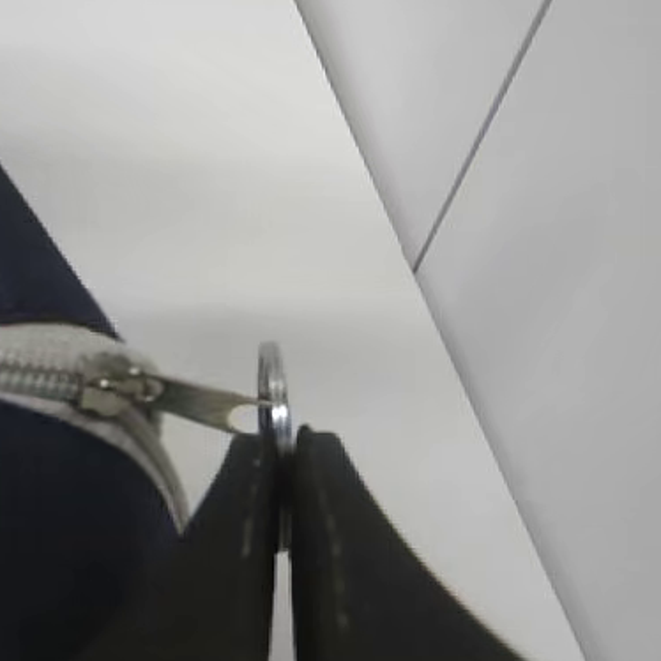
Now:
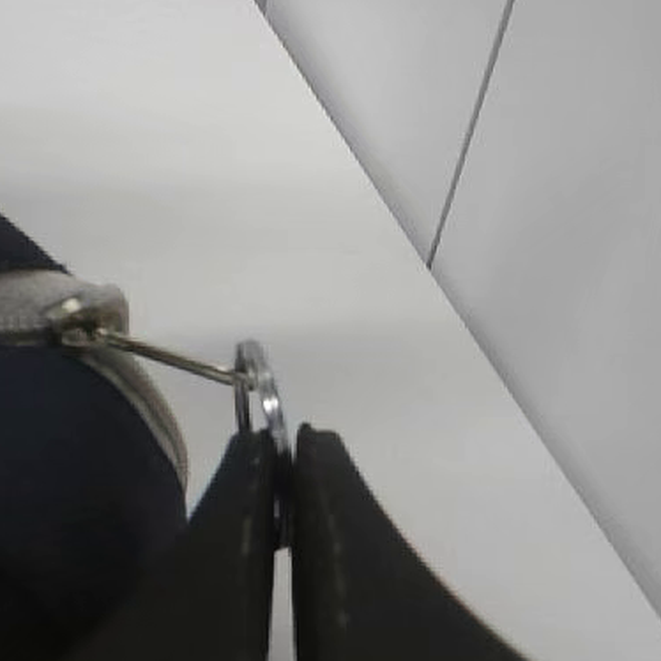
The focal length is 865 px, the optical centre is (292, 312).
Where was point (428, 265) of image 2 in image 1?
[414, 270]
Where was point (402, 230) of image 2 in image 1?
[393, 230]
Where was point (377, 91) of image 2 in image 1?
[388, 86]
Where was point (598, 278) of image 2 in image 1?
[569, 321]
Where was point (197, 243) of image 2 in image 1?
[197, 219]
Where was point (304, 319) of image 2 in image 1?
[292, 310]
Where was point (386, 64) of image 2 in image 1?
[400, 63]
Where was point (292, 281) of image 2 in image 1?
[284, 270]
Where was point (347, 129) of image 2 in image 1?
[353, 115]
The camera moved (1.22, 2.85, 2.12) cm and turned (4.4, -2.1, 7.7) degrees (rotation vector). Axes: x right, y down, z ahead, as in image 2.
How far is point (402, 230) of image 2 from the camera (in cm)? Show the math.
Match in image 1: (393, 230)
Lens distortion: small
Without the rotation = (393, 230) rotated by (-4.4, 2.1, -7.7) degrees = (417, 281)
Disparity in y = 281 - 230 = 51 px
Pixels from centre = 281 - 312 = -31 px
Depth = (focal length * move down - pixels from centre * move ahead) / disparity = (865 * 2.85 - (-31) * 2.12) / 51 = (2465.25 - (-65.72)) / 51 = 2530.97 / 51 = 49.6 cm
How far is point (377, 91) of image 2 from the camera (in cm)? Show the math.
Match in image 1: (388, 86)
Lens distortion: small
Without the rotation = (388, 86) rotated by (-4.4, 2.1, -7.7) degrees = (392, 142)
Disparity in y = 142 - 91 = 51 px
Pixels from centre = 142 - 312 = -170 px
Depth = (focal length * move down - pixels from centre * move ahead) / disparity = (865 * 2.85 - (-170) * 2.12) / 51 = (2465.25 - (-360.4)) / 51 = 2825.65 / 51 = 55.4 cm
